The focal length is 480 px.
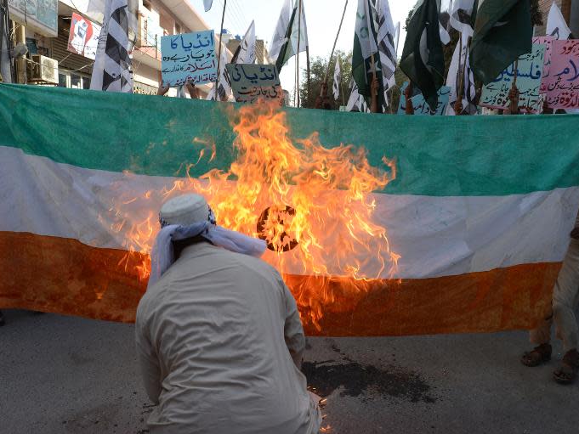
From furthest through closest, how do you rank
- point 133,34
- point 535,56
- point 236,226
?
point 133,34 → point 535,56 → point 236,226

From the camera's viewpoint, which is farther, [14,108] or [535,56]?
[535,56]

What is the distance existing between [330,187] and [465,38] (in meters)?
3.88

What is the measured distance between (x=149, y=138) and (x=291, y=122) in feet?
3.33

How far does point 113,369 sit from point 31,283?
3.01 ft

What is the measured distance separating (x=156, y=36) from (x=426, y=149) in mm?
23914

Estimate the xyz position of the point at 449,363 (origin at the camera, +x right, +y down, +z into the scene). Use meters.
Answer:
(1.34, 1.24, 4.01)

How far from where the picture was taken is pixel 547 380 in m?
3.77

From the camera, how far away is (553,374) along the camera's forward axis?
3772mm

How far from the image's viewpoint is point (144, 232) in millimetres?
3453

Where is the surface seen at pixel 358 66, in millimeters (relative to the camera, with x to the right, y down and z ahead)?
(848, -1853, 5902)

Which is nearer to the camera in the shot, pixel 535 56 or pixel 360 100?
pixel 535 56

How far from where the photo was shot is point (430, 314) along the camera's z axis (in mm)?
3451

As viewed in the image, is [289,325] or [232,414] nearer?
[232,414]

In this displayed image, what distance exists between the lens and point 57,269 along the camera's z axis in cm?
349

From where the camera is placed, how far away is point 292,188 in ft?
11.3

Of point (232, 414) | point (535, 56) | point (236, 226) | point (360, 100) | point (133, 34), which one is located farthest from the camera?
point (360, 100)

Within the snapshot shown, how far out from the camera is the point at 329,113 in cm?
342

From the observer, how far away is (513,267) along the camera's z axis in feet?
11.2

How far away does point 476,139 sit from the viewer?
3.44 m

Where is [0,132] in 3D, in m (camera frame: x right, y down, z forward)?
(-2.03, -0.60, 3.43)

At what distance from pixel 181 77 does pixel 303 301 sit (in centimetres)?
527

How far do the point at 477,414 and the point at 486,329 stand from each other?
0.58 meters
